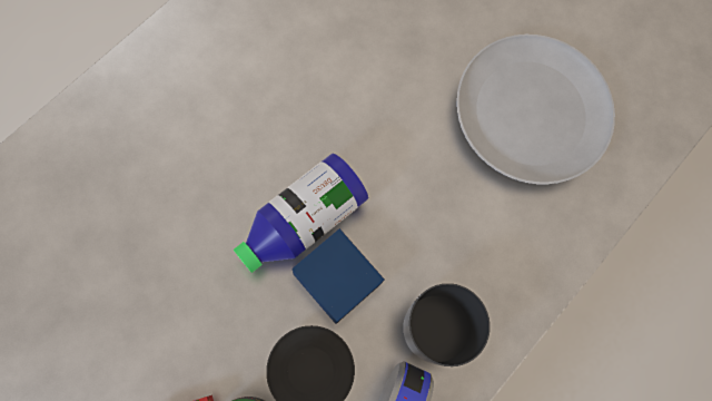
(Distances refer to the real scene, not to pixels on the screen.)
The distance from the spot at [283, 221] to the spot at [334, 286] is 8.1 cm.
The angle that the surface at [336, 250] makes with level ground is 0°.
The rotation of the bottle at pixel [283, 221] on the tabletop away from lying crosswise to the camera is 40°.
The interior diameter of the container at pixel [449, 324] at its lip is 7.4 cm.
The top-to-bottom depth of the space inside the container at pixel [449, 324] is 6.2 cm.
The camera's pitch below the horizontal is 75°.
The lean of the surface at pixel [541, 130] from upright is 90°.
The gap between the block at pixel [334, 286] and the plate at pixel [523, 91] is 17.1 cm.
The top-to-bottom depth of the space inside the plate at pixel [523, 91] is 1.7 cm.
